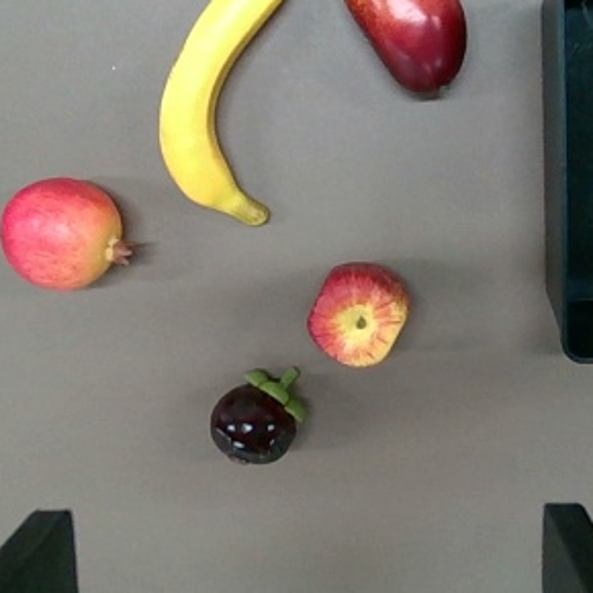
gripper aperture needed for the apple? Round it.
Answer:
6 cm
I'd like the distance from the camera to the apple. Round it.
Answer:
53 cm
